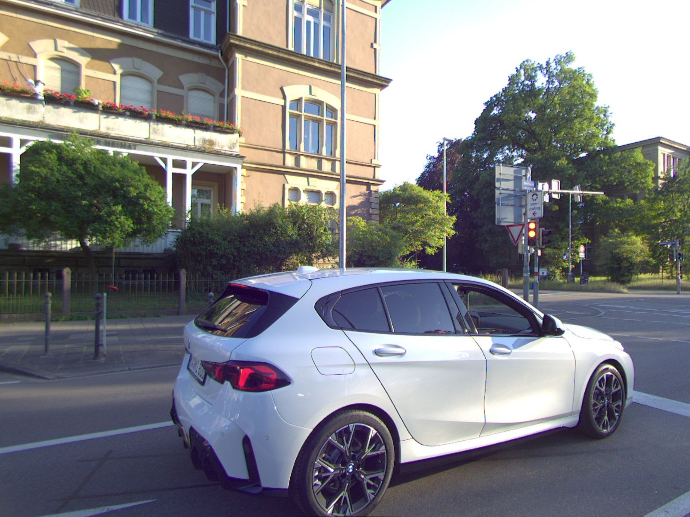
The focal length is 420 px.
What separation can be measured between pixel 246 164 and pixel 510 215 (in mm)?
12886

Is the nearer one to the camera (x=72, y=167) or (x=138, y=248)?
(x=72, y=167)

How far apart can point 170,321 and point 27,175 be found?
17.6ft

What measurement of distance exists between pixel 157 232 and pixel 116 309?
9.29ft

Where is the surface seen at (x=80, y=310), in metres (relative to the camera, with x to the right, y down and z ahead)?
(-7.07, 1.35, 11.53)

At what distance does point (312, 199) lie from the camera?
20253 millimetres

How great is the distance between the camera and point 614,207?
149 ft

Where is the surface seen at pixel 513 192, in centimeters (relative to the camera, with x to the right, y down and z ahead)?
(843, -316, 2101)

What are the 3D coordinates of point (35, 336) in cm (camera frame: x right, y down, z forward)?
(-645, 156, 901)

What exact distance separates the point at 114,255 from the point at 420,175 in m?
55.3

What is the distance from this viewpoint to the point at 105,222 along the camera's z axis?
11465 mm

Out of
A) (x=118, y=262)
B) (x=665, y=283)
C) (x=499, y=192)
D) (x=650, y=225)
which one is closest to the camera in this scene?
(x=118, y=262)

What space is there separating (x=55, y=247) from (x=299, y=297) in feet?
50.4

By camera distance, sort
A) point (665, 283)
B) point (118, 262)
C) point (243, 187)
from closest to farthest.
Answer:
point (118, 262) < point (243, 187) < point (665, 283)

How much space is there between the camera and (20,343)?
8.32 metres

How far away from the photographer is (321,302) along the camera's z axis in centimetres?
272

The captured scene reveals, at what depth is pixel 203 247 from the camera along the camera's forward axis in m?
14.1

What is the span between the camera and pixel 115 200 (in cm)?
1189

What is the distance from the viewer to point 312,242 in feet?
52.9

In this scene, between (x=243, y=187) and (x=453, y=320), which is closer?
(x=453, y=320)

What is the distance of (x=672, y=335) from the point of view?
919 centimetres

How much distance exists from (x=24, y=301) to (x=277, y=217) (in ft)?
24.9
